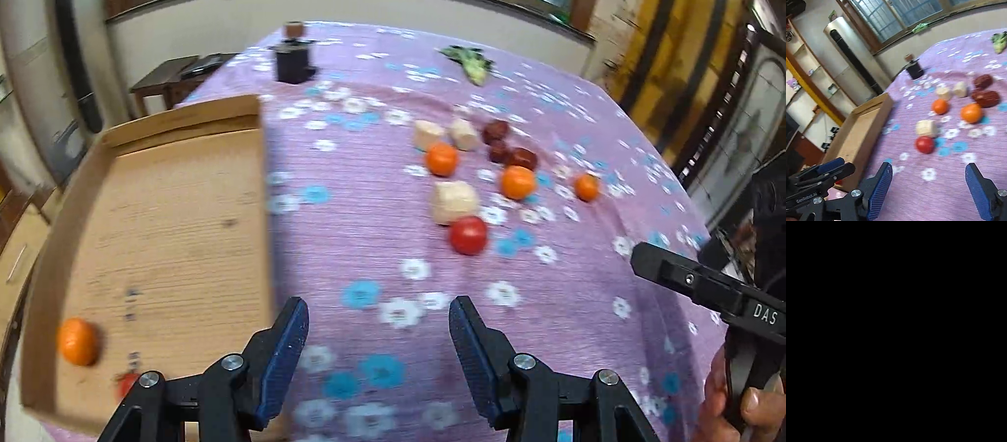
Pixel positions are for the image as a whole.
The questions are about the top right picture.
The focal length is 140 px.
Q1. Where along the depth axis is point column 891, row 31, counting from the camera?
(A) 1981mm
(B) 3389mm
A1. A

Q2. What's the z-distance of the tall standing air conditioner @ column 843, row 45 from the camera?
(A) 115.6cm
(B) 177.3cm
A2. B

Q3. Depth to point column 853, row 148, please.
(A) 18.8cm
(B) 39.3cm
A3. B

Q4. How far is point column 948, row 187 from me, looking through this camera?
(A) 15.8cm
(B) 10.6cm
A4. A

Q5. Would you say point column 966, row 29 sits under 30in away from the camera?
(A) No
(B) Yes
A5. A

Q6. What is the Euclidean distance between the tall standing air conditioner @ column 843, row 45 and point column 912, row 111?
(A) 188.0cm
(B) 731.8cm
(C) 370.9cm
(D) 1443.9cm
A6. A

